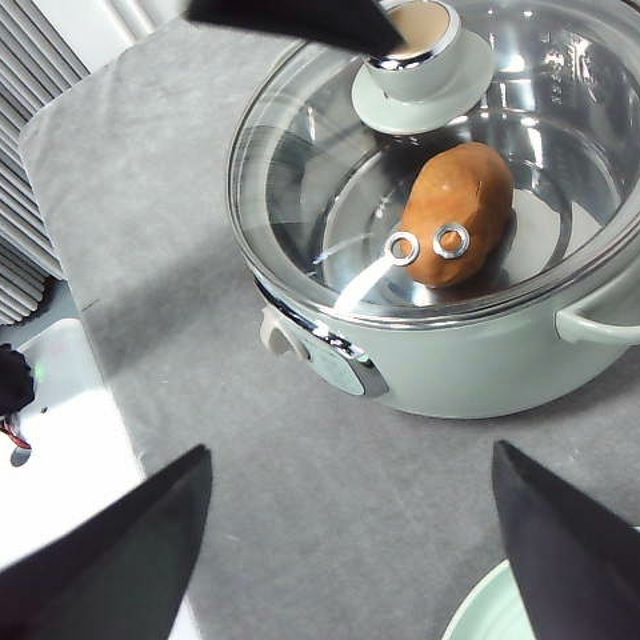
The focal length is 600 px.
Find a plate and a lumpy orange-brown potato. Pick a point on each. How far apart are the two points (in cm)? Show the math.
Plate: pixel (491, 614), depth ~ 31.2 cm
Lumpy orange-brown potato: pixel (464, 186), depth ~ 33.7 cm
Difference in the image plane ~ 22.6 cm
Depth difference = 33.7 - 31.2 = 2.5 cm
Straight-line distance = sqrt(difference in the image plane**2 + depth difference**2) = sqrt(22.6**2 + 2.5**2) = 22.7 cm
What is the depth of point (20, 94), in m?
1.337
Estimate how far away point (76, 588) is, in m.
0.074
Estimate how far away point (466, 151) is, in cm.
35.4
